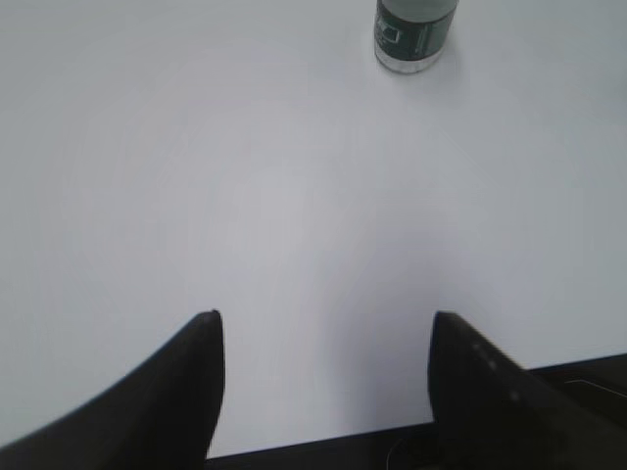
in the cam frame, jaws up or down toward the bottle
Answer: up
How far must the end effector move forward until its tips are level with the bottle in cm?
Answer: 26.8 centimeters
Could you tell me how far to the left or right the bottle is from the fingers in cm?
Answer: 6.4 centimeters to the right
